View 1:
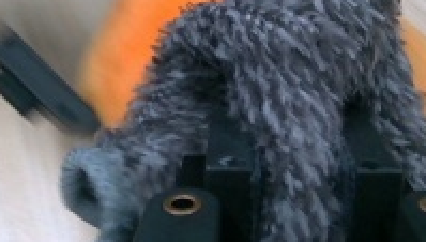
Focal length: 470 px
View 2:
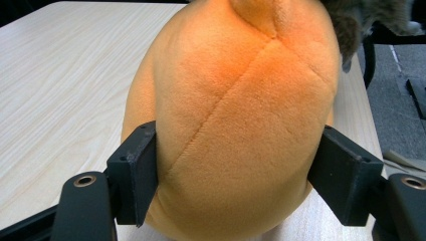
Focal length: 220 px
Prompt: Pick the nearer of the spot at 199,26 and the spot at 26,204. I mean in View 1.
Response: The spot at 199,26

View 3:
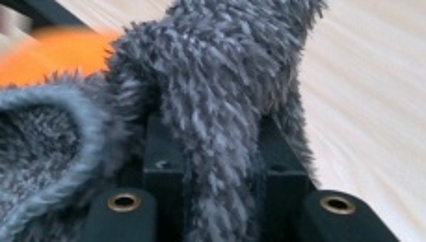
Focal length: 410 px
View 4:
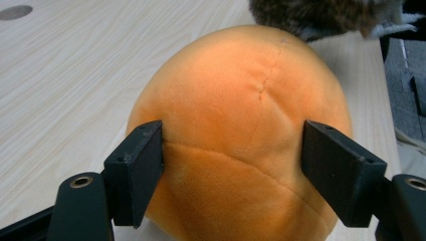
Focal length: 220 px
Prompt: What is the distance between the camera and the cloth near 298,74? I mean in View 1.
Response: Approx. 3.1 inches

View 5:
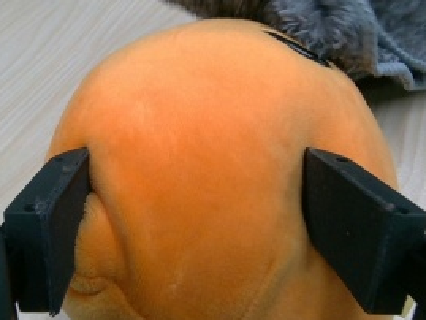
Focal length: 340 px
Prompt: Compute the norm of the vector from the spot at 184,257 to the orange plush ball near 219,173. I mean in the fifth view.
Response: Approx. 0.8 inches

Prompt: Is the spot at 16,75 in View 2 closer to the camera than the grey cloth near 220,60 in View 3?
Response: No

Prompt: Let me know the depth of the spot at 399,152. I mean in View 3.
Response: Approx. 10.4 inches

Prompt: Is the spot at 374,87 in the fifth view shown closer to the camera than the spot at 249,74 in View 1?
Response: No

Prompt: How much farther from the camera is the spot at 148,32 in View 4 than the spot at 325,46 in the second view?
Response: 8.8 inches

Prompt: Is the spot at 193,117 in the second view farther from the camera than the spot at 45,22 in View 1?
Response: No

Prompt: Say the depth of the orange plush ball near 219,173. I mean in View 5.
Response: Approx. 3.3 inches

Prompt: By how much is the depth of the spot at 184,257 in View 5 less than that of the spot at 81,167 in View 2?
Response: 3.7 inches

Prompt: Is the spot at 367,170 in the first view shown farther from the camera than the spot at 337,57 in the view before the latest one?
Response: No

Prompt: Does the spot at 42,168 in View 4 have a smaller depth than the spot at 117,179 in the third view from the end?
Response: No

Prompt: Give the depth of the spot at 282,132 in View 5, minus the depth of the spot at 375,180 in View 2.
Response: 0.9 inches

